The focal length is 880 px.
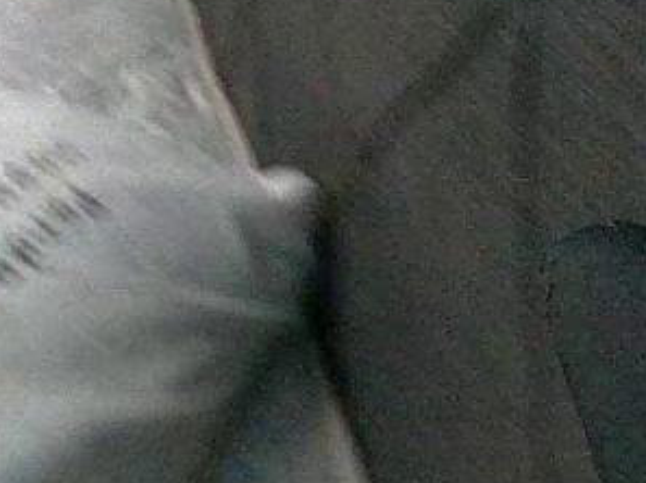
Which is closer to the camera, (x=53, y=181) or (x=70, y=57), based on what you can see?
(x=53, y=181)

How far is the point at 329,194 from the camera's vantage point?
51.8 cm

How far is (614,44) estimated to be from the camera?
0.248 metres

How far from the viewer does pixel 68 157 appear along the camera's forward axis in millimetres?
480

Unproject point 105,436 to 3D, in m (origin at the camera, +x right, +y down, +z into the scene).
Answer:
(-0.092, 0.082, 0.371)

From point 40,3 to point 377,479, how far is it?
743mm

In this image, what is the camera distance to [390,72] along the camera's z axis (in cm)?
40.5

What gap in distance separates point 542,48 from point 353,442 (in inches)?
11.43

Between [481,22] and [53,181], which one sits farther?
[53,181]

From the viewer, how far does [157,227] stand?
1.480ft

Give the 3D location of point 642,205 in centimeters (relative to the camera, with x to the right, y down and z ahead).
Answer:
(8.1, -0.9, 24.2)

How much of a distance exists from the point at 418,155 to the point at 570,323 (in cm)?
28.0

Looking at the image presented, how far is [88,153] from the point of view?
0.487m

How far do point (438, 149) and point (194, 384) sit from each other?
6.43 inches

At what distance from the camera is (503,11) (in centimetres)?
30.1

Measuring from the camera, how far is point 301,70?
552mm

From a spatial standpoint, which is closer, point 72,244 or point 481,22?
point 481,22

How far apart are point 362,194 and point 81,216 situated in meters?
0.142

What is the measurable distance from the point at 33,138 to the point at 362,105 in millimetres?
191

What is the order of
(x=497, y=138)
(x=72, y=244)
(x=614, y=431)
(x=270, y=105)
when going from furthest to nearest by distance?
(x=270, y=105), (x=72, y=244), (x=497, y=138), (x=614, y=431)

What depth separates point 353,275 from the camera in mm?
487

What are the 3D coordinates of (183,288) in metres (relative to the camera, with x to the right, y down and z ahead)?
(-0.069, 0.023, 0.439)

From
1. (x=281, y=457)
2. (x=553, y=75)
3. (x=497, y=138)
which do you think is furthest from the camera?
(x=281, y=457)
